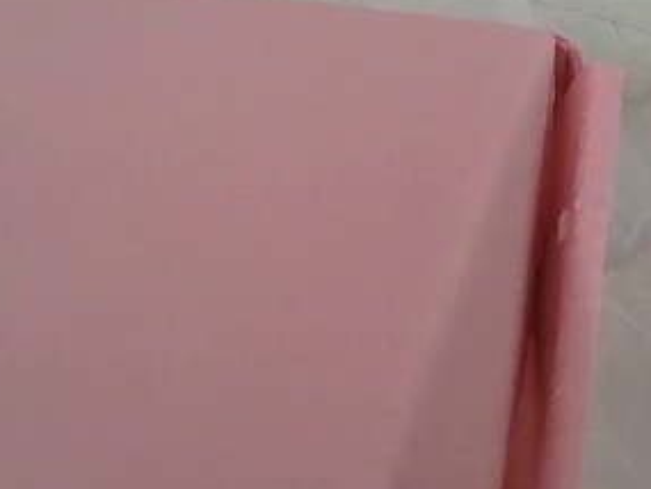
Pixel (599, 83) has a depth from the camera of 17 centimeters.
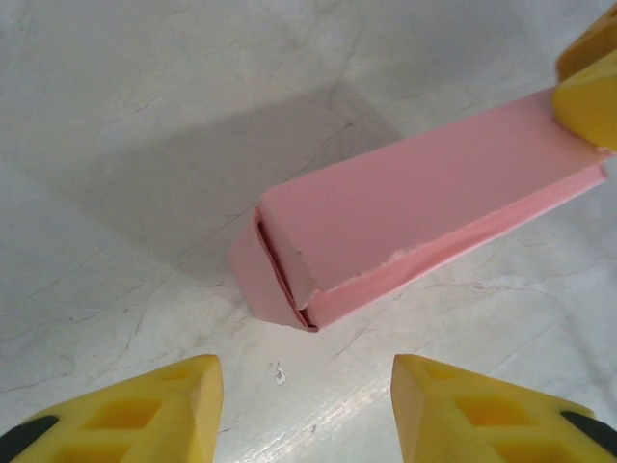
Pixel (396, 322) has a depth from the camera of 24 centimeters.
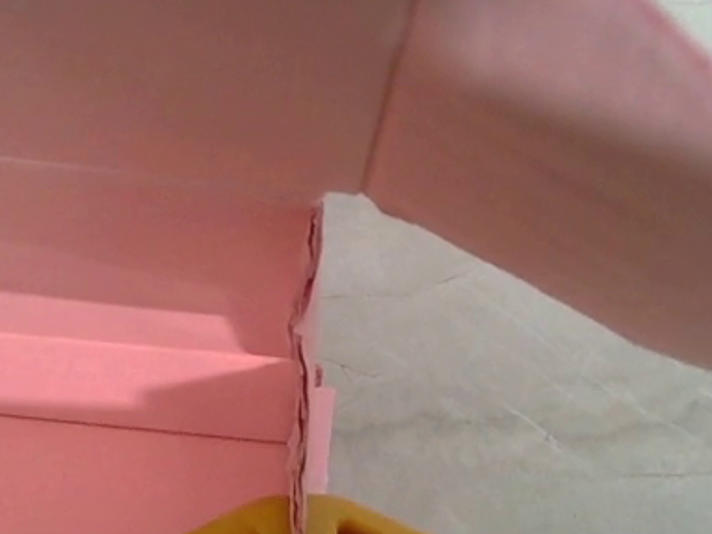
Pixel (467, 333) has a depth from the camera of 21 centimeters.
